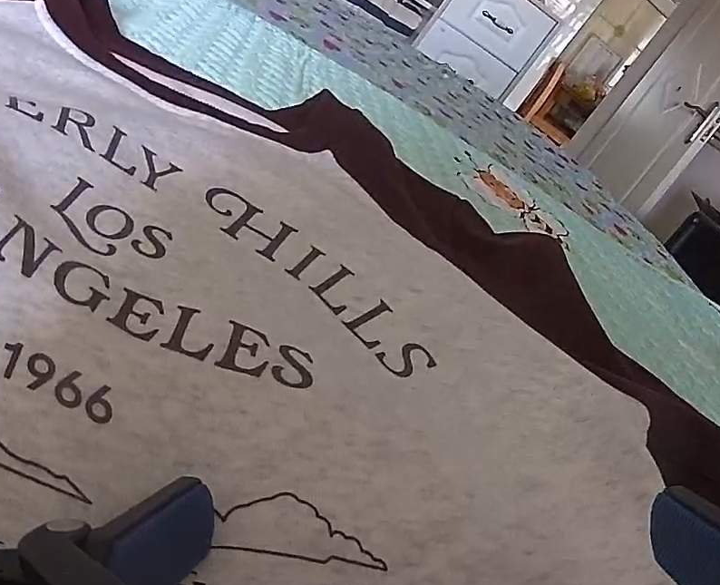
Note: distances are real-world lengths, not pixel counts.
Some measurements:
* **measured distance the point at (375, 46) to the point at (306, 539):** 103.1 cm
* **how much farther the point at (666, 34) is than the point at (375, 46):** 188.4 cm
* **Distance (the point at (176, 428), the point at (242, 550)):** 3.4 cm
* **depth reading for the point at (277, 73):** 51.5 cm
* **range to the point at (101, 424):** 14.4 cm
* **line length the point at (101, 424) to the point at (666, 34):** 347.6 cm
